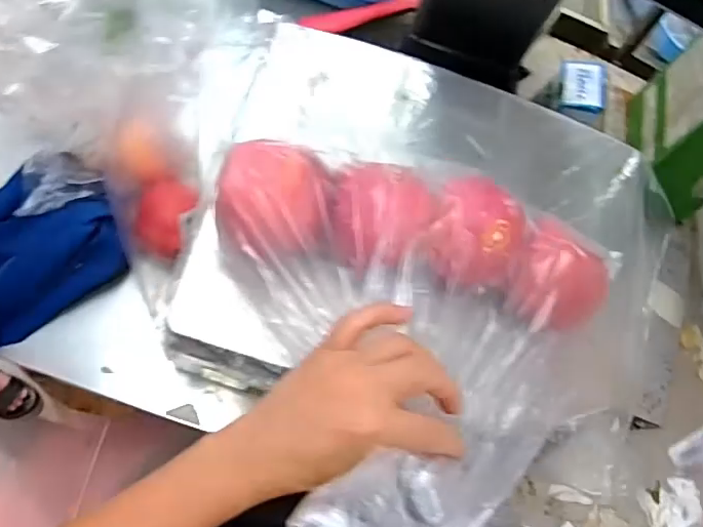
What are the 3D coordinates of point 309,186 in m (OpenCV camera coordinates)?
(-0.026, -0.048, 0.395)

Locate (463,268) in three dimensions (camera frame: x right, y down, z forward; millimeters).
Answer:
(71, 2, 395)

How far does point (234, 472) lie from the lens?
319mm

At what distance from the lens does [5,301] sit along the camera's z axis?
20.25 inches

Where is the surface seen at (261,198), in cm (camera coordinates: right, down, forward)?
(-5.5, -4.1, 39.0)

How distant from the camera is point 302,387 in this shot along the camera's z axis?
34.8cm

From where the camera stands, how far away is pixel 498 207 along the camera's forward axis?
0.429 m

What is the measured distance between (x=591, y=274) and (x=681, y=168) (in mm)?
272

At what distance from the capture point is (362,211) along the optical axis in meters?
0.393

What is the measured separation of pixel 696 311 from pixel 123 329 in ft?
2.125

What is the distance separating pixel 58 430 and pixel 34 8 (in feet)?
3.570

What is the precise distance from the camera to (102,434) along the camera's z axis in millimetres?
1259

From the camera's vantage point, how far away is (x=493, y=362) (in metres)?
0.384

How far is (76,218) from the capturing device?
55.4 cm

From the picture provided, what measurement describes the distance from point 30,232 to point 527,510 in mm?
561

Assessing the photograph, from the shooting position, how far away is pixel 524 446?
14.16 inches
